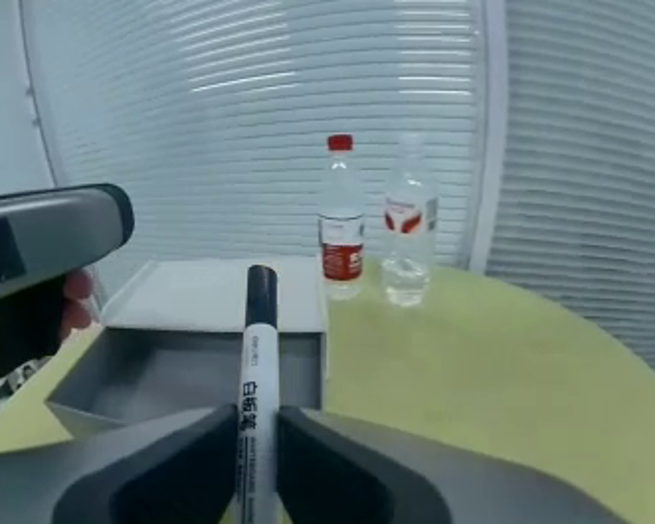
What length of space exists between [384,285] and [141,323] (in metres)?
0.343

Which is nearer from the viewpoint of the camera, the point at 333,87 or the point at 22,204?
the point at 22,204

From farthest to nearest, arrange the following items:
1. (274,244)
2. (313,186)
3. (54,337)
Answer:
1. (274,244)
2. (313,186)
3. (54,337)

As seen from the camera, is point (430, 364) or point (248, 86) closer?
point (430, 364)

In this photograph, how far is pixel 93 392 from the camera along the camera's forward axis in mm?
240

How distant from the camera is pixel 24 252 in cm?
6.4

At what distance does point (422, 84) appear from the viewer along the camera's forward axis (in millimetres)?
471

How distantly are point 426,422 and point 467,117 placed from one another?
1.543 feet

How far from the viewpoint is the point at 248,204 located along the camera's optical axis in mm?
638

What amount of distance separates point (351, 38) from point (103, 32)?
581 mm

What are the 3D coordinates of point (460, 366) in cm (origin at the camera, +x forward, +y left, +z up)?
(34.8, -16.2, -12.3)

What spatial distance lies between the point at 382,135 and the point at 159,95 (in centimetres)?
48.8

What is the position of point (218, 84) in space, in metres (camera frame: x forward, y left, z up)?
(0.518, 0.204, 0.362)

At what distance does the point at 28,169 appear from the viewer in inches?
25.72

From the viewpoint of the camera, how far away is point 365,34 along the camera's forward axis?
0.445 meters

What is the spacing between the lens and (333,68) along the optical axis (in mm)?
480

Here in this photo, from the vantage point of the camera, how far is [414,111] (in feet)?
1.623
